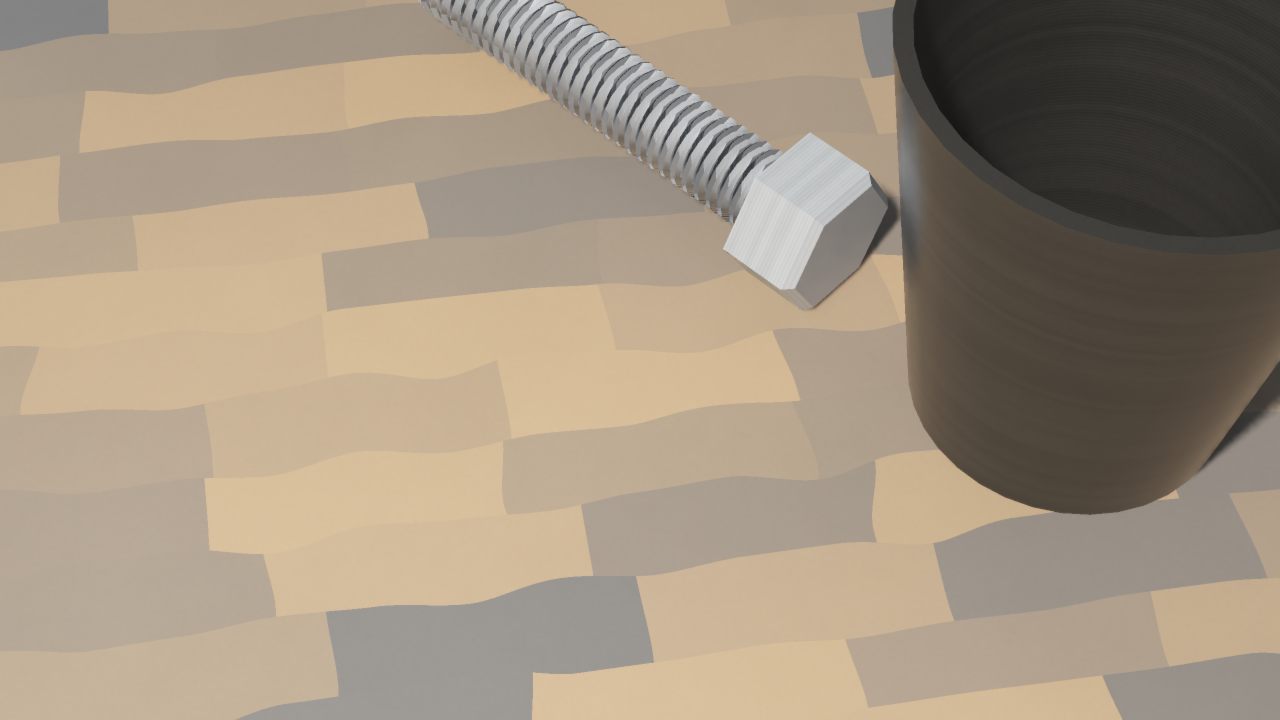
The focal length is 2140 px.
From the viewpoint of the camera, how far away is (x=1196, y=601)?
0.342 meters

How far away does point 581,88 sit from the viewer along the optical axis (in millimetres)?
386

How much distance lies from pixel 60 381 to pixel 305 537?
54 mm

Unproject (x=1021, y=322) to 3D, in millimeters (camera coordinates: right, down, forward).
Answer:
(55, -5, 307)

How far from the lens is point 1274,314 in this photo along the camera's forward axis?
0.984ft

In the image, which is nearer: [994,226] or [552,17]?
[994,226]

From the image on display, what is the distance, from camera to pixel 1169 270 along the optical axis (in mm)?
284

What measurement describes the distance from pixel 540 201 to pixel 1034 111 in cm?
9.2

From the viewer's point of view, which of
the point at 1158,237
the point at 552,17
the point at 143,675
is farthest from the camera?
the point at 552,17

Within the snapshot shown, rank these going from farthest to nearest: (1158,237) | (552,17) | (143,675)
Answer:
(552,17) → (143,675) → (1158,237)

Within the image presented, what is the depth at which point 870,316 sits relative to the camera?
1.231 feet

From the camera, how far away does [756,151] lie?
373 mm

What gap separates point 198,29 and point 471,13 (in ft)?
0.187

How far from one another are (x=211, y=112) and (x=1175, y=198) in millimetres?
177

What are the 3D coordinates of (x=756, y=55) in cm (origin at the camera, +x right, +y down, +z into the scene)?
(2.3, -5.9, 41.3)

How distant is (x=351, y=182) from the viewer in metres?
0.392

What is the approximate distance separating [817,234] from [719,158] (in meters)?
0.025

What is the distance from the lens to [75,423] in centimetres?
35.9

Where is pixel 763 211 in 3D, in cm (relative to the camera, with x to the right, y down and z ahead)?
(2.1, -2.5, 36.1)

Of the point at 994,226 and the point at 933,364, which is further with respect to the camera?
the point at 933,364

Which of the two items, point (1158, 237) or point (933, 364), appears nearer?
point (1158, 237)

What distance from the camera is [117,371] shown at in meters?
0.366

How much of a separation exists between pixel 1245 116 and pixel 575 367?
0.387 ft
